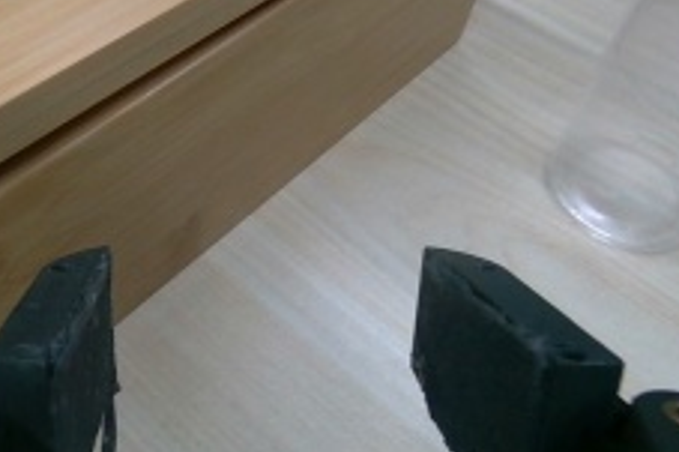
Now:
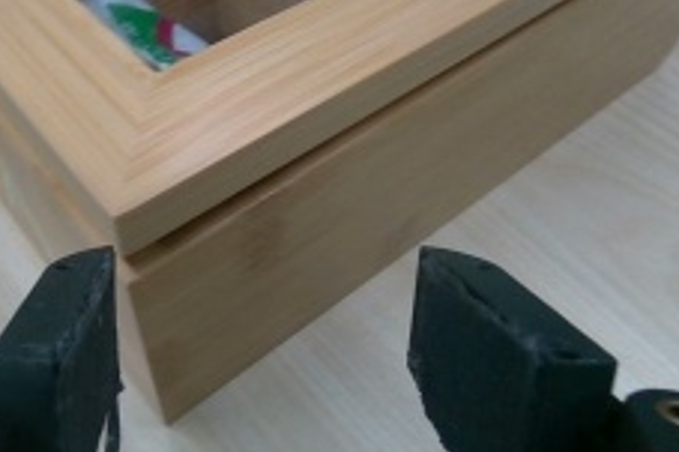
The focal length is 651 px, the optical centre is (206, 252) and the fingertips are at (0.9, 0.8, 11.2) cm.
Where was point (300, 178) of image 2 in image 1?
[0, 196]
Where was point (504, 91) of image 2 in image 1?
[258, 80]
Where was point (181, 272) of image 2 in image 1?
out of view
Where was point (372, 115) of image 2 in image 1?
[70, 123]
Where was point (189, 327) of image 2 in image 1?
out of view
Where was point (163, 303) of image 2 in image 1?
out of view
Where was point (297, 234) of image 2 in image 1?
[28, 253]
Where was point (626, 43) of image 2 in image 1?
[404, 21]
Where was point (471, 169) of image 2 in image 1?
[253, 160]
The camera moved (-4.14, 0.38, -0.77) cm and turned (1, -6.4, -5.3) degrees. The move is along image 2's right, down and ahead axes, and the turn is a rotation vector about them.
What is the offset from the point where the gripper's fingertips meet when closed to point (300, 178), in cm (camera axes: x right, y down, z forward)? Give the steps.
Same point in image 1: (0, 196)
Lens distortion: small
Corrected for the turn = (0, 196) rotated by (-1, 6.4, 5.3) degrees = (83, 194)
Shift in x = 83 - 300 = -217 px
Pixels from centre = 83 - 206 = -123 px
Depth = (focal length * move right - pixels from centre * move ahead) / shift = (651 * (-4.14) - (-123) * (-0.77)) / (-217) = (-2695.14 - 94.71) / (-217) = -2789.85 / (-217) = 12.9 cm
Right of the camera = (x - centre x) * depth / focal length = (300 - 206) * 12.9 / 651 = 1.9 cm
Down from the camera = (y - centre y) * depth / focal length = (178 - 252) * 12.9 / 651 = -1.5 cm
From the fingertips = (right, down, depth) - fingertips = (1.9, -1.5, 12.9) - (0.9, 0.8, 11.2) = (1.0, -2.3, 1.7) cm
Would the fingertips close on that exact spot? no
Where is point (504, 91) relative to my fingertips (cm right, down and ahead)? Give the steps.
Same point in image 1: (258, 80)
Lens distortion: small
Corrected for the turn = (258, 80) rotated by (-1, 6.4, 5.3) degrees = (347, 98)
Shift in x = 347 - 504 = -157 px
Pixels from centre = 347 - 206 = 141 px
Depth = (focal length * move right - pixels from centre * move ahead) / shift = (651 * (-4.14) - 141 * (-0.77)) / (-157) = (-2695.14 - (-108.57)) / (-157) = -2586.57 / (-157) = 16.5 cm
Right of the camera = (x - centre x) * depth / focal length = (504 - 206) * 16.5 / 651 = 7.6 cm
Down from the camera = (y - centre y) * depth / focal length = (91 - 252) * 16.5 / 651 = -4.1 cm
From the fingertips = (right, down, depth) - fingertips = (7.6, -4.1, 16.5) - (0.9, 0.8, 11.2) = (6.7, -4.9, 5.3) cm
Would the fingertips close on that exact spot? no
